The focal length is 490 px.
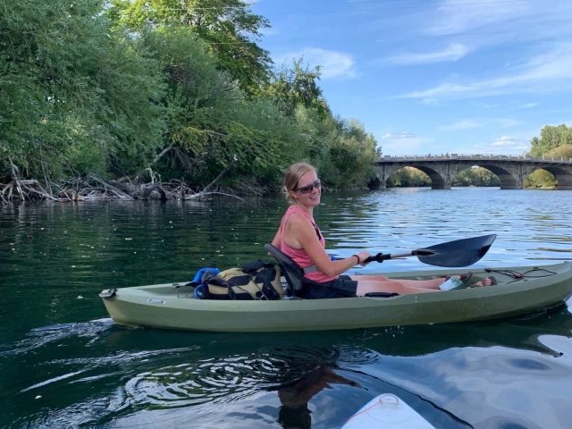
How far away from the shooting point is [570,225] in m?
13.7

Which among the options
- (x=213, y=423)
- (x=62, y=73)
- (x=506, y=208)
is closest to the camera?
(x=213, y=423)

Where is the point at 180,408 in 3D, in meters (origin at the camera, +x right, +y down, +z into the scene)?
(-0.65, 1.20, 3.03)

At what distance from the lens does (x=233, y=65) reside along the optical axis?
33.9 meters

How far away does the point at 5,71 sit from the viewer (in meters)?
10.9

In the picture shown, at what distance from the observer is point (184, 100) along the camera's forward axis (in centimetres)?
2518

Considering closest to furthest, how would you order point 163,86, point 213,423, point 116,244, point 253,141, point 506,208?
point 213,423 < point 116,244 < point 163,86 < point 506,208 < point 253,141

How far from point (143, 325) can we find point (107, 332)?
314 millimetres

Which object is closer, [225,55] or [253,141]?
[253,141]

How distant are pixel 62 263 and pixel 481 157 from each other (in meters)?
67.0

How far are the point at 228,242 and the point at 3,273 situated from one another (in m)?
4.19

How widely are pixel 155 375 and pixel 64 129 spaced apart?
1358cm

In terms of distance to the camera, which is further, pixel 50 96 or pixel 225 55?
pixel 225 55

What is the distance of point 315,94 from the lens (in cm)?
4676

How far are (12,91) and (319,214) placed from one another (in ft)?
33.4

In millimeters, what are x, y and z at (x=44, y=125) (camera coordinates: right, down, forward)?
(-6490, -2389, 13263)

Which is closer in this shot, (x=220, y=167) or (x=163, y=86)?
(x=163, y=86)

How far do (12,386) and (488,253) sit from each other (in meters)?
7.88

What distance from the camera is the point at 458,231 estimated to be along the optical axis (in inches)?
480

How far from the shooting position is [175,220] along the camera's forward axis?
47.7 ft

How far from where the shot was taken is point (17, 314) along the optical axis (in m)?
4.94

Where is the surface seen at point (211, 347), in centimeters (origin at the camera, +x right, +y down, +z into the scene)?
(-63, 112, 414)

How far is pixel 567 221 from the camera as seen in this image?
15.2 metres
